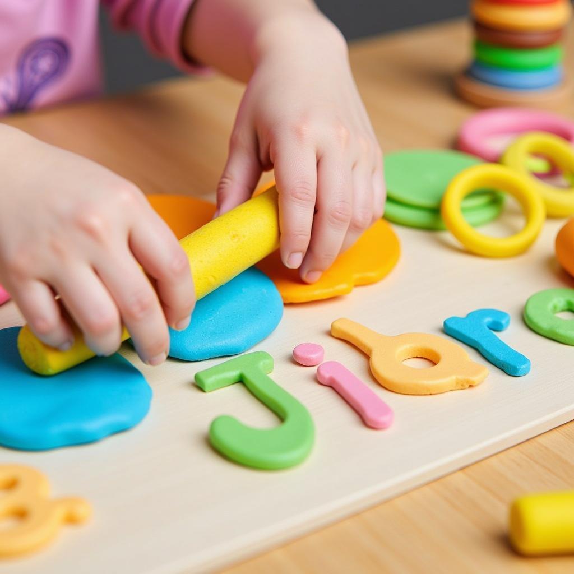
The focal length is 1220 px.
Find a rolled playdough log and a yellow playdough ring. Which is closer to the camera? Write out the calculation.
Rolled playdough log: pixel (206, 266), depth ≈ 51.6 cm
Yellow playdough ring: pixel (502, 184), depth ≈ 62.6 cm
Comparison: 51.6 < 62.6
Answer: rolled playdough log
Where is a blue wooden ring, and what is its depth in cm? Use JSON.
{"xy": [517, 76], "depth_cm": 77.7}
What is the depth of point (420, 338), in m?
0.530
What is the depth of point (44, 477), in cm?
45.9
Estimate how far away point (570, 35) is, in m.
0.935
